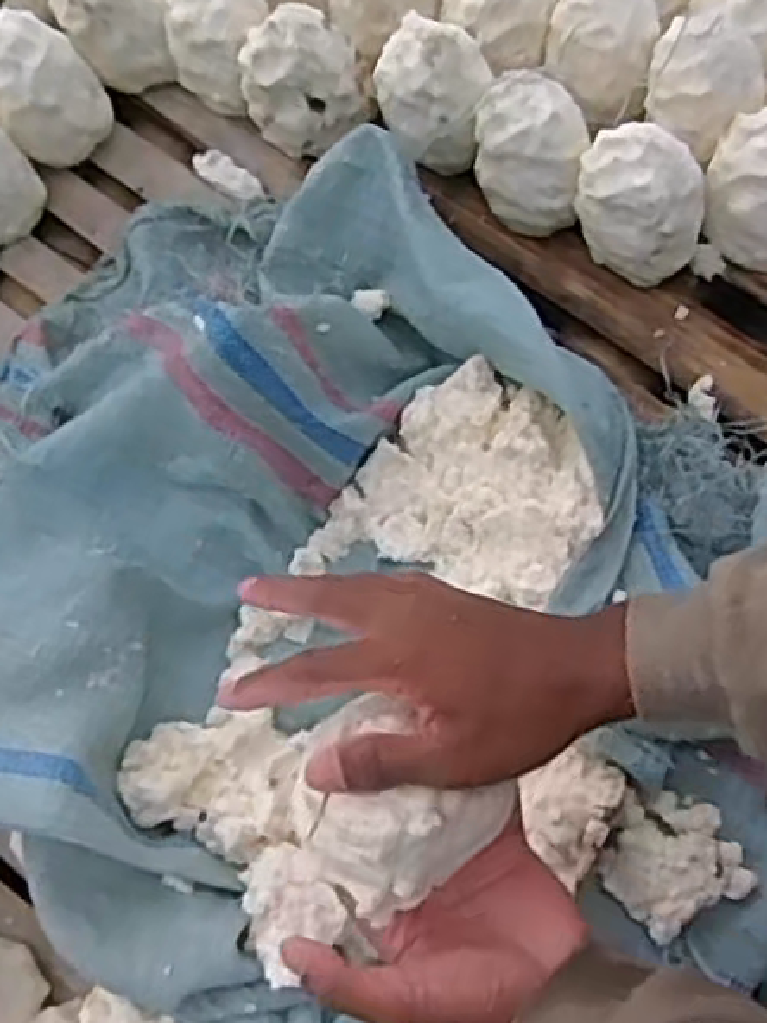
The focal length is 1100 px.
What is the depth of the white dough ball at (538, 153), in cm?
81.6
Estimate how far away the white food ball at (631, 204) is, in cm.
79.8
